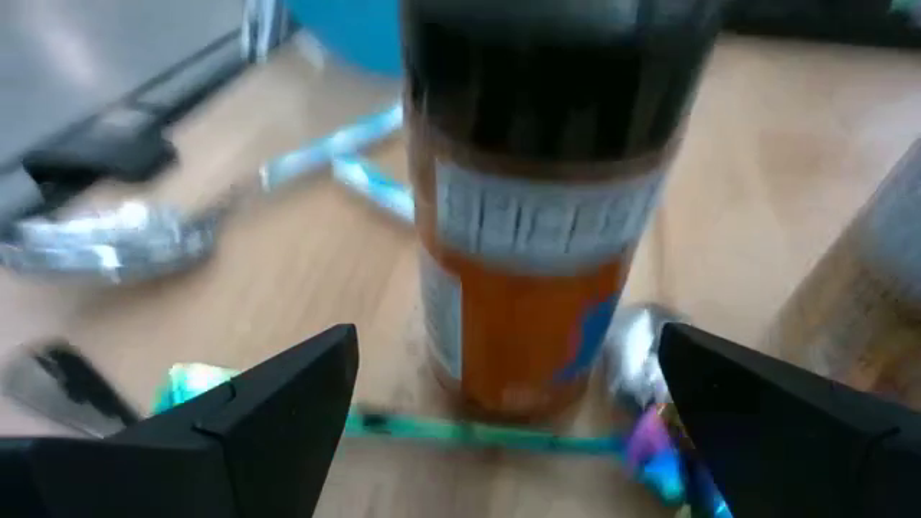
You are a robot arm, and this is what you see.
- How should the jaws travel relative to themselves to get to the orange spice jar at (554, 216) in centimetres? A rough figure will do.
- 0 cm to the right / 4 cm up / 3 cm back
